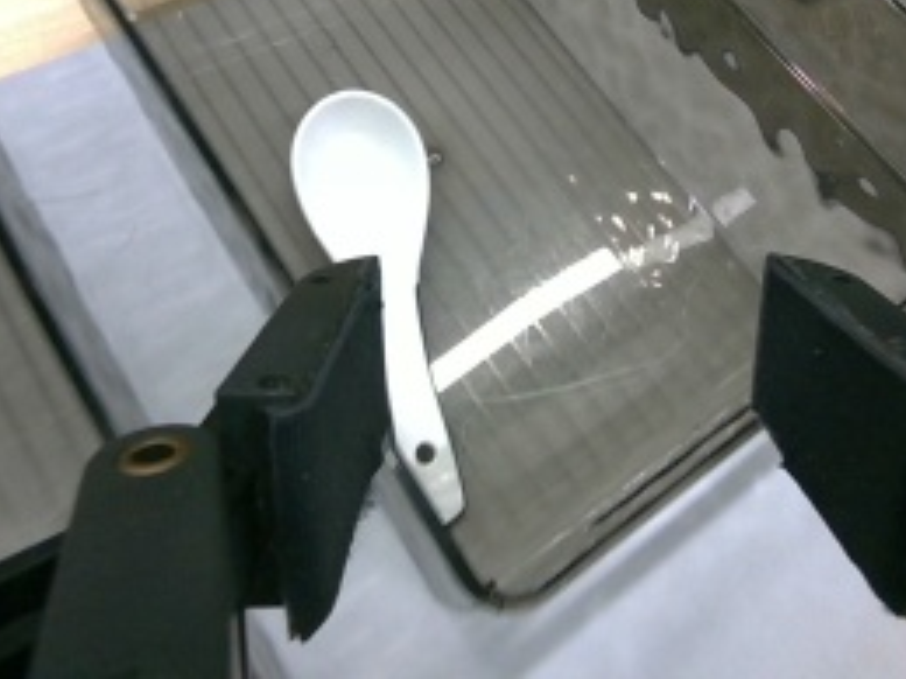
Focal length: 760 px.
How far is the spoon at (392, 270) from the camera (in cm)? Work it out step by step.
Real size ≈ 11.9 cm
Edge pixels: (335, 97), (457, 462)
Apparent size = √((457 − 335)² + (462 − 97)²) = 385 px
Depth = focal length × real size ÷ apparent size = 760 × 11.9 ÷ 385 = 23.5 cm
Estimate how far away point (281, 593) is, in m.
0.073
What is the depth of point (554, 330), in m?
0.248
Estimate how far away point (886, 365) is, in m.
0.075
